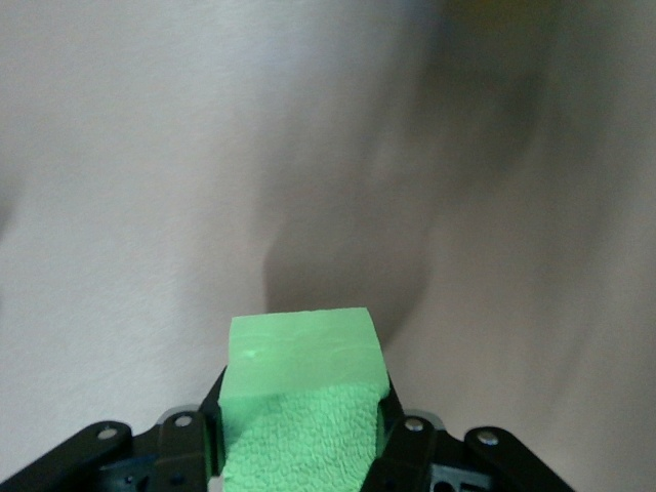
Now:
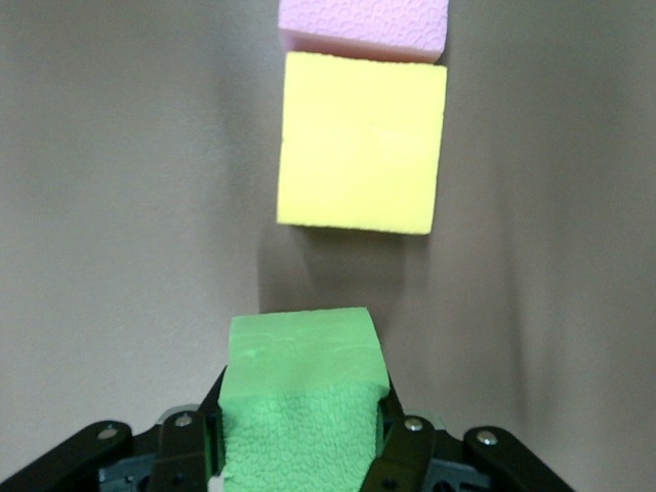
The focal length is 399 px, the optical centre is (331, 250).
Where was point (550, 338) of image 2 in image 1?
[635, 185]
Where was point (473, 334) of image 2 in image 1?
[573, 152]
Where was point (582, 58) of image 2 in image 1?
out of view
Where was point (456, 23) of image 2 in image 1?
out of view
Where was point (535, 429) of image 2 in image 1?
[587, 272]
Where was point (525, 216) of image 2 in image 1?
out of view
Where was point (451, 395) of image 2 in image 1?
[531, 207]
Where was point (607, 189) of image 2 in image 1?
out of view
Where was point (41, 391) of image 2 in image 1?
[112, 35]
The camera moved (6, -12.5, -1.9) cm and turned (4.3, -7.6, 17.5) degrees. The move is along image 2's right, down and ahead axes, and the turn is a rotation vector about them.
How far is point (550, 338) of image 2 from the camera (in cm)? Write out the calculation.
Match in image 1: (635, 185)
Lens distortion: small
Without the rotation = (635, 185) rotated by (-4.3, 7.6, -17.5) degrees = (686, 104)
Disparity in y = 104 - 338 = -234 px
Pixels from centre = 104 - 250 = -146 px
Depth = (focal length * move down - pixels from centre * move ahead) / disparity = (399 * (-12.5) - (-146) * (-1.9)) / (-234) = (-4987.5 - 277.4) / (-234) = -5264.9 / (-234) = 22.5 cm
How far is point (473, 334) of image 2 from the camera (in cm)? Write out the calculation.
Match in image 1: (573, 152)
Lens distortion: small
Without the rotation = (573, 152) rotated by (-4.3, 7.6, -17.5) degrees = (604, 95)
Disparity in y = 95 - 334 = -239 px
Pixels from centre = 95 - 250 = -155 px
Depth = (focal length * move down - pixels from centre * move ahead) / disparity = (399 * (-12.5) - (-155) * (-1.9)) / (-239) = (-4987.5 - 294.5) / (-239) = -5282 / (-239) = 22.1 cm
